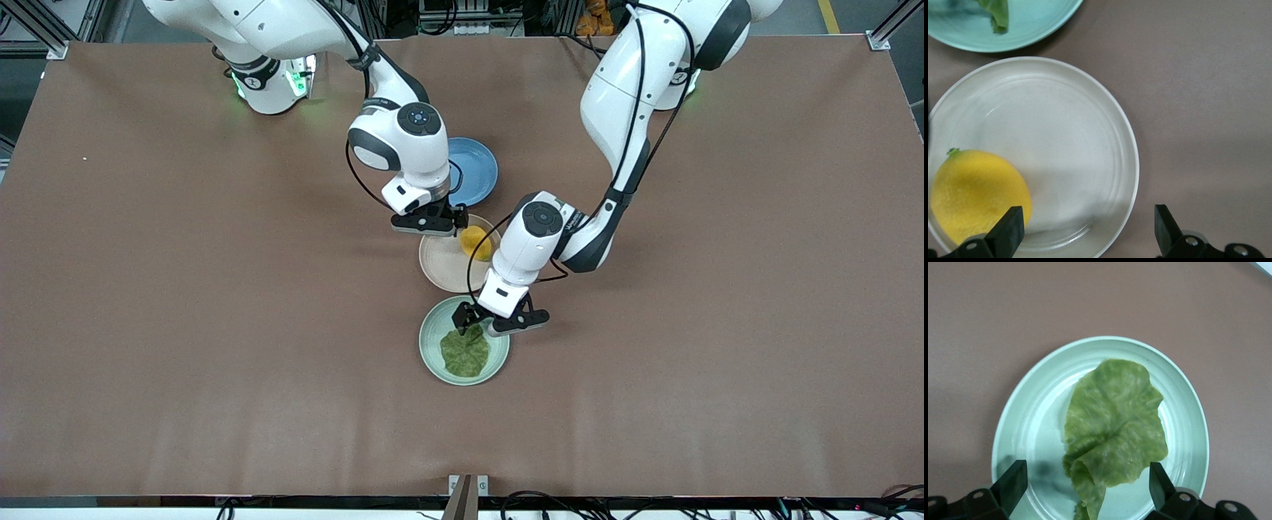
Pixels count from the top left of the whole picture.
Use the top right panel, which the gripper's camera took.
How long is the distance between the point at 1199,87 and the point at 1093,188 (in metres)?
0.141

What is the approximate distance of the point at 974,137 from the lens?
0.695ft

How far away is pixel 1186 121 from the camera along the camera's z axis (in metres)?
0.212

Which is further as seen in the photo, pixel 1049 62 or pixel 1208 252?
pixel 1049 62

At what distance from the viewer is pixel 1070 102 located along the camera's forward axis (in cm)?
20.9

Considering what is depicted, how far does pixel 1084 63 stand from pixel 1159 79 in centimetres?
7.5

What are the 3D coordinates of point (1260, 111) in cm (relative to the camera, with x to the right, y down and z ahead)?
(15.4, -1.7, 21.0)

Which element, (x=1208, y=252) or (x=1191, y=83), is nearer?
(x=1208, y=252)

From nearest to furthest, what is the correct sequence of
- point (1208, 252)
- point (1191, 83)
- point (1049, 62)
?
point (1208, 252) < point (1049, 62) < point (1191, 83)

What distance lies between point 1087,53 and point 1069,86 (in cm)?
4.0

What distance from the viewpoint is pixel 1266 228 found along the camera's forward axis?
0.673 feet

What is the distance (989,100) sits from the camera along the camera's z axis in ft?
0.690

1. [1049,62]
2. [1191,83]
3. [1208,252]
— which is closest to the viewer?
[1208,252]

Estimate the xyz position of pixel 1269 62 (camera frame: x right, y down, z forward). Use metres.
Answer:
(0.165, -0.065, 0.211)

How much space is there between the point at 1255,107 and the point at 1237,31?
76 mm

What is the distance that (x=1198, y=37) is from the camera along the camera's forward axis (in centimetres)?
21.5

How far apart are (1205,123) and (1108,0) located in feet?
0.505

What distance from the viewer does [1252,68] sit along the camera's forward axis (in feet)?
0.694

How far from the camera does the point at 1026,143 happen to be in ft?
0.692

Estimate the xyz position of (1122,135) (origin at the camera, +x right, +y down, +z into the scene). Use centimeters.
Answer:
(2.0, 0.6, 19.8)

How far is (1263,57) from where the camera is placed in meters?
0.212

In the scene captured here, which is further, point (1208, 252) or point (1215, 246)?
point (1215, 246)

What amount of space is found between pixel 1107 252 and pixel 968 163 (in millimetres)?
145
